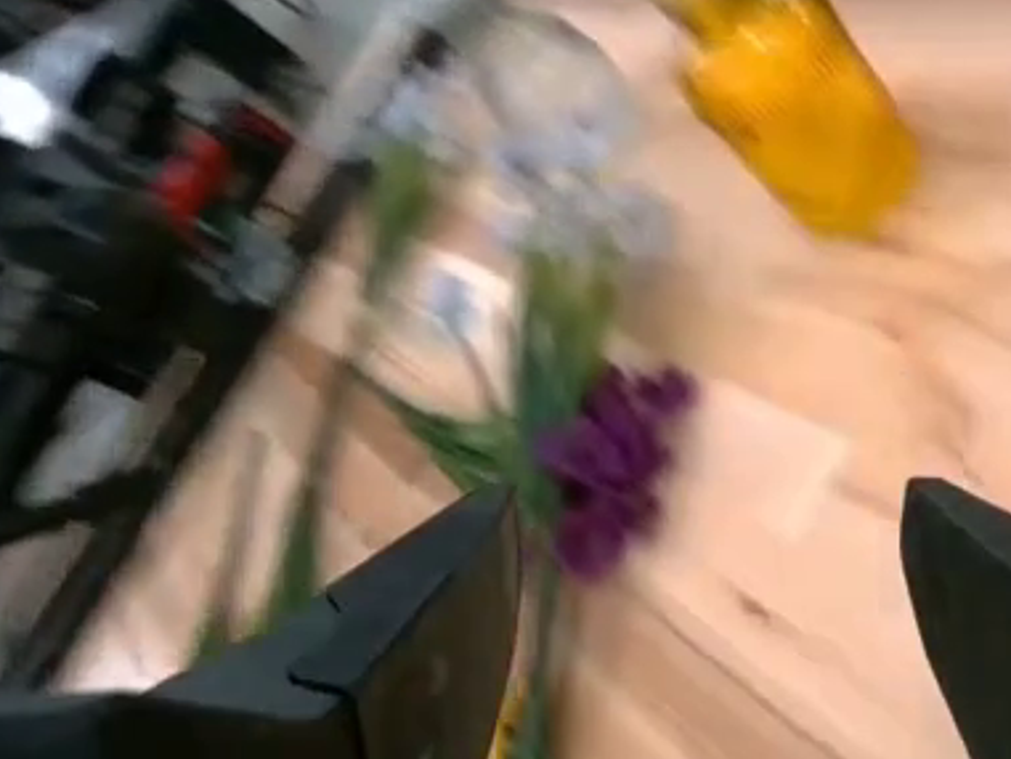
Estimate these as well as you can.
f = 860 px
Operator: how wide would u say the purple blossom is
[cm]
Robot: 5.3 centimetres.
Operator: Guess how far the purple blossom is from the lens. [cm]
Robot: 36.8 centimetres.
Operator: Determine the length of the purple blossom. [cm]
Robot: 9.3 centimetres.
Operator: Please report the distance between the lens and the amber vase. [cm]
Robot: 31.2 centimetres.
